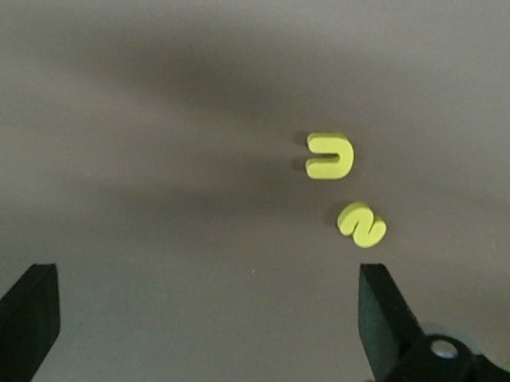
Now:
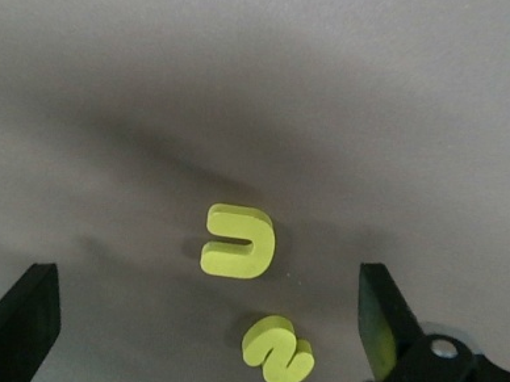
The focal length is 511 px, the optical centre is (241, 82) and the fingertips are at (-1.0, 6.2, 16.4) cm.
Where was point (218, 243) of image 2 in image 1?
[316, 158]
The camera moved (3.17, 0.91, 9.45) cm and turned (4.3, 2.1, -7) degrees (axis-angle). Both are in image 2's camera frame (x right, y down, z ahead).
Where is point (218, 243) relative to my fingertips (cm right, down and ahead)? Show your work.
In image 1: (316, 158)
Lens distortion: small
With the camera's turn undone = (316, 158) rotated by (-4.3, -2.1, 7) degrees = (286, 205)
Disparity in x = 286 - 218 = 68 px
Pixels from centre = 286 - 241 = 45 px
Depth = (focal length × move right - pixels from centre × move ahead) / disparity = (511 × 3.17 - 45 × 9.45) / 68 = (1619.87 - 425.25) / 68 = 1194.62 / 68 = 17.6 cm
Right of the camera = (x - centre x) × depth / focal length = (218 - 241) × 17.6 / 511 = -0.8 cm
Down from the camera = (y - centre y) × depth / focal length = (243 - 82) × 17.6 / 511 = 5.5 cm
From the fingertips = (right, down, depth) - fingertips = (-0.8, 5.5, 17.6) - (-1.0, 6.2, 16.4) = (0.2, -0.7, 1.2) cm
If I closed now, would that point be between the fingertips? maybe
